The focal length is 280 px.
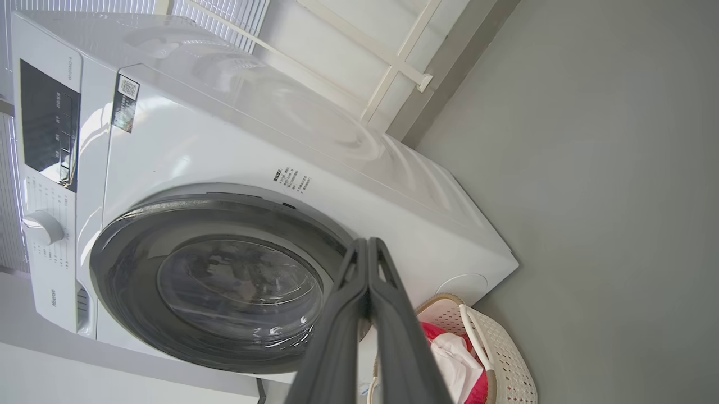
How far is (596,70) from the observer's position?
56.1cm

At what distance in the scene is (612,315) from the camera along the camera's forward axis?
38.6 cm

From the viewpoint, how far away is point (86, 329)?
55.5 cm

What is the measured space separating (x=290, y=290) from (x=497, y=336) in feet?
1.322

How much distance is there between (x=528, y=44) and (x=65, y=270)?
123.2 cm

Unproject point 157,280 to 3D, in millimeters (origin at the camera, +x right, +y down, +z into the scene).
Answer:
(-349, 101, 480)

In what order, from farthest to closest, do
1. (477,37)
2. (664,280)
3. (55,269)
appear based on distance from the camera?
(477,37) → (55,269) → (664,280)

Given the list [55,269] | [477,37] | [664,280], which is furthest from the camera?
[477,37]

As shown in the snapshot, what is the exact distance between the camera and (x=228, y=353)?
603 mm

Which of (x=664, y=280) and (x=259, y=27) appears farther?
(x=259, y=27)

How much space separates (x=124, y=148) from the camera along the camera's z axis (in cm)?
35.0

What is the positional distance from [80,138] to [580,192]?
78.3 centimetres

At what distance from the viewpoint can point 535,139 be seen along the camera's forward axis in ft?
2.121

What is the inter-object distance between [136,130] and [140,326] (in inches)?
14.69

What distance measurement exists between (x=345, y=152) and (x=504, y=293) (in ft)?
1.395

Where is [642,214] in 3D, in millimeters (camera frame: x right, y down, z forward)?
(432, -14, 398)

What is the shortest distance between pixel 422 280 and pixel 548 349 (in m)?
0.232

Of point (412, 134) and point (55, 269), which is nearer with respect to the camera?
point (55, 269)

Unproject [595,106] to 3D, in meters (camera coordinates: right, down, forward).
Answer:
(0.479, -0.235, 0.535)

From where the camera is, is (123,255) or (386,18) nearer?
(123,255)

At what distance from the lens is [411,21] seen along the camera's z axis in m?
1.160

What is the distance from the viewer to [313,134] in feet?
1.545

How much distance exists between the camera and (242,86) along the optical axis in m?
0.463
